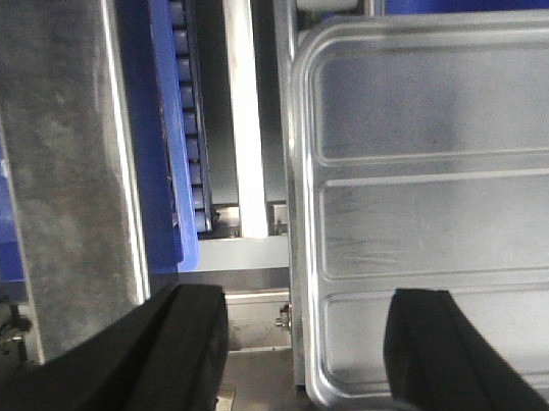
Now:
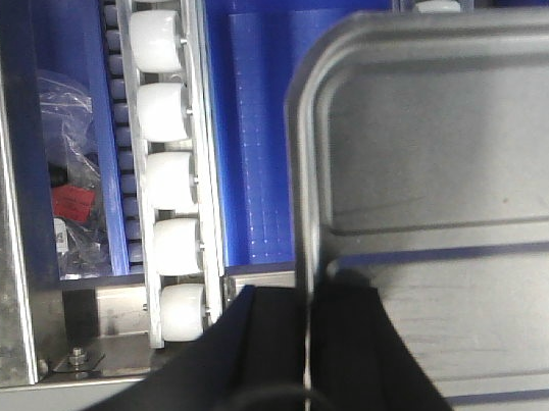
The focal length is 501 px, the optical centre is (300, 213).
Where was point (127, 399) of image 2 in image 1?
on the gripper
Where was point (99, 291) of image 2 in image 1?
[226, 291]
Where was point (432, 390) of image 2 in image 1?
on the gripper
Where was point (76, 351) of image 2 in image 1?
hidden
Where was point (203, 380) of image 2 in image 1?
on the gripper
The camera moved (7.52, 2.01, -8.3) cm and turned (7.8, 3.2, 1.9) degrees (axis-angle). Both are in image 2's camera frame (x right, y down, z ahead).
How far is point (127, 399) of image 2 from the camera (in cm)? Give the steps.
In image 1: it moves with the camera, so can't triangulate
Depth ~ 7.1 cm
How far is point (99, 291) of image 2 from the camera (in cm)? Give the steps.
In image 1: (226, 291)
Lens distortion: small
Corrected for the turn = (226, 291) rotated by (-7.8, -3.2, -1.9) degrees = (198, 367)
Shift in x = 198 - 99 = 99 px
Pixels from centre = 198 - 300 = -102 px
Depth = (focal length * move right - pixels from centre * move ahead) / shift = (501 * 7.52 - (-102) * (-8.3)) / 99 = (3767.52 - 846.6) / 99 = 2920.92 / 99 = 29.5 cm
